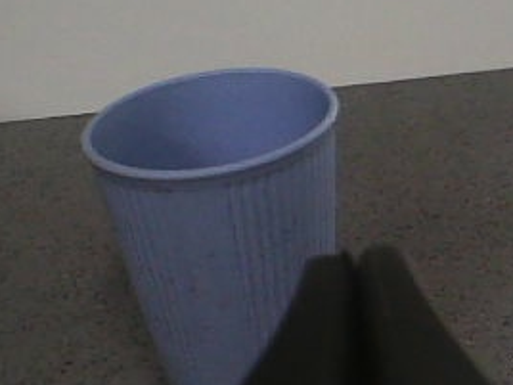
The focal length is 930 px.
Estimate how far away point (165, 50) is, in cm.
58.1
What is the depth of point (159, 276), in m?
0.286
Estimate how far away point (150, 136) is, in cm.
32.6
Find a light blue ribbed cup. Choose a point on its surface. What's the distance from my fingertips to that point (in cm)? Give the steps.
Where the fingertips would meet: pixel (365, 321), depth ≈ 11.7 cm
Light blue ribbed cup: pixel (184, 138), depth ≈ 33.5 cm
Ahead = object depth - fingertip depth = 33.5 - 11.7 = 21.8 cm
Right of the fingertips ≈ -6.3 cm
Down from the fingertips ≈ -0.6 cm
Straight-line distance = sqrt(ahead^2 + right^2 + down^2) = sqrt(21.8^2 + (-6.3)^2 + (-0.6)^2) = 22.7 cm
